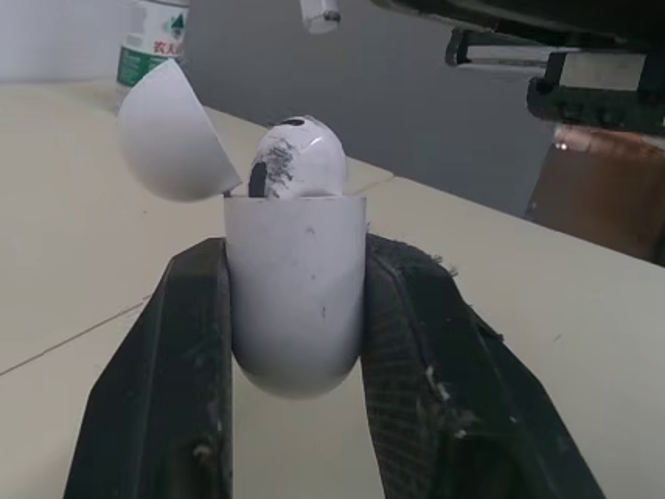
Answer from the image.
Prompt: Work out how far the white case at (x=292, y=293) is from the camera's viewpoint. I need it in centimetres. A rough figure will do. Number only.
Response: 8

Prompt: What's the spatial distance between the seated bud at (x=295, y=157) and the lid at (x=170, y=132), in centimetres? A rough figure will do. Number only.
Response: 2

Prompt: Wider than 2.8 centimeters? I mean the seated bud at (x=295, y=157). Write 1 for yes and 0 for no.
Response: 0

